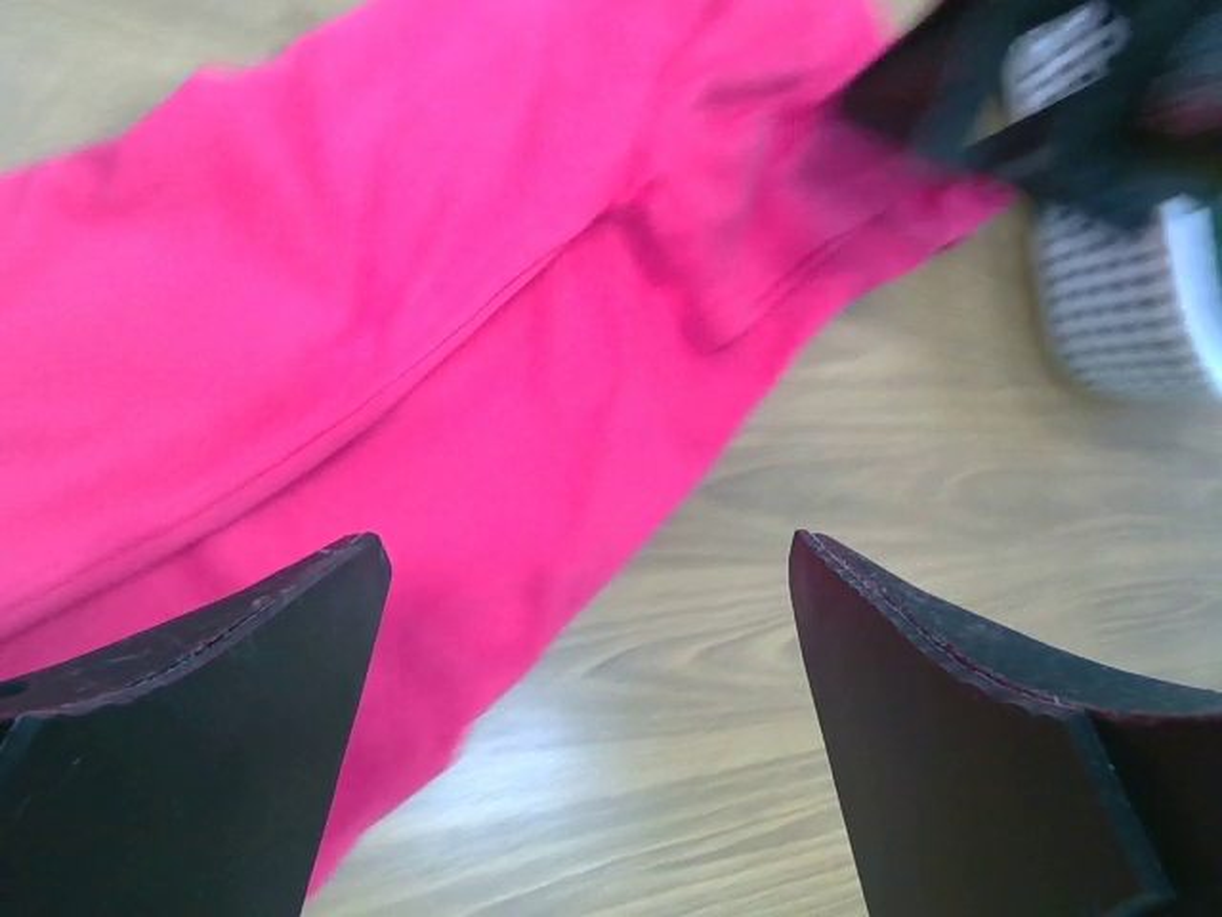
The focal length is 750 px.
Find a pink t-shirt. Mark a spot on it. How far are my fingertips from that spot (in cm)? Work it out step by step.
Where the fingertips would meet: at (586, 551), depth ≈ 14.9 cm
Pink t-shirt: at (447, 281), depth ≈ 24.2 cm
Ahead = object depth - fingertip depth = 24.2 - 14.9 = 9.3 cm
Right of the fingertips ≈ -4.9 cm
Down from the fingertips ≈ -7.7 cm
Total distance = √(ahead² + right² + down²) = √(9.3² + (-4.9)² + (-7.7)²) = 13.0 cm
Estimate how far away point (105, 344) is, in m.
0.198
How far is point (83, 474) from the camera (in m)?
0.193
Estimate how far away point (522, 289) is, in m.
0.259
